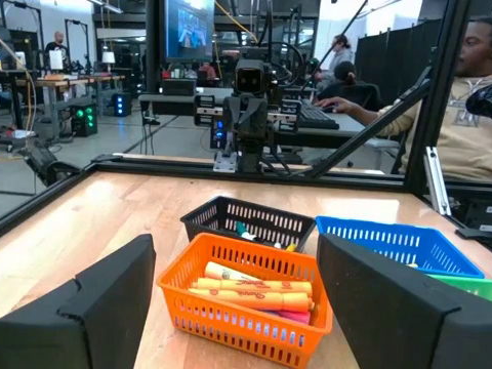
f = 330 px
Distance, please: fingertips to the orange bin near (x=243, y=295). Use mm. No need to be exact.
=> about 235 millimetres
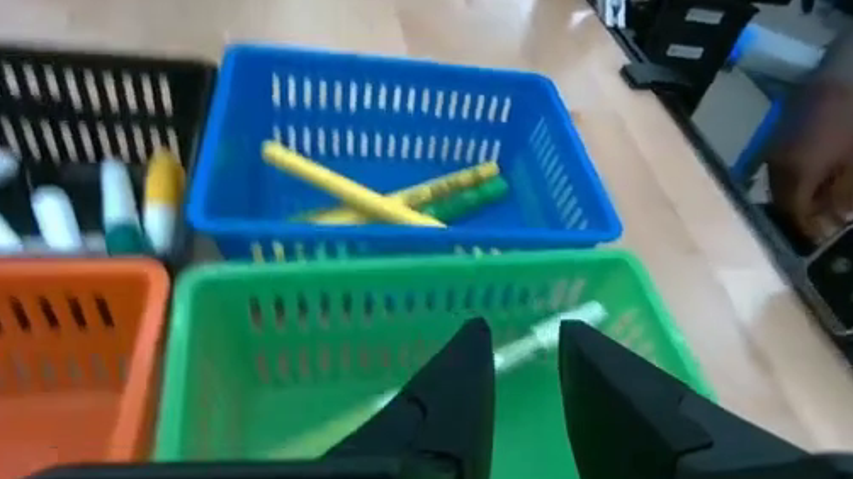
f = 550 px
Distance, please: fingertips to the green marker near (x=544, y=342). Use mm. No need to be exact.
=> about 103 millimetres
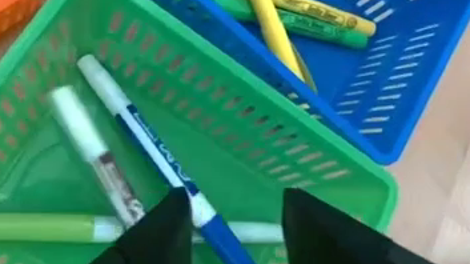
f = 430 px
Distance, please: fingertips to the blue bin near (x=404, y=32). Use mm. No need to be exact.
=> about 179 millimetres
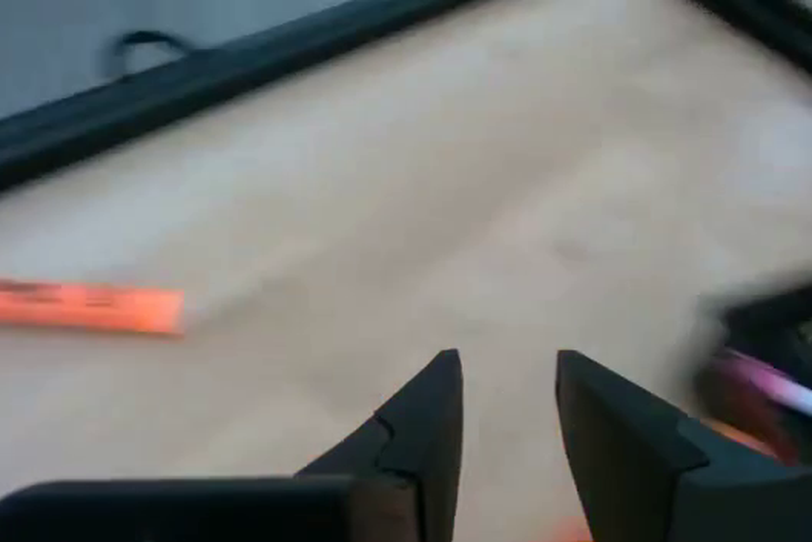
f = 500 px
Distance, please: fingertips to the lone orange marker. Use mm. No need to be exact.
=> about 205 millimetres
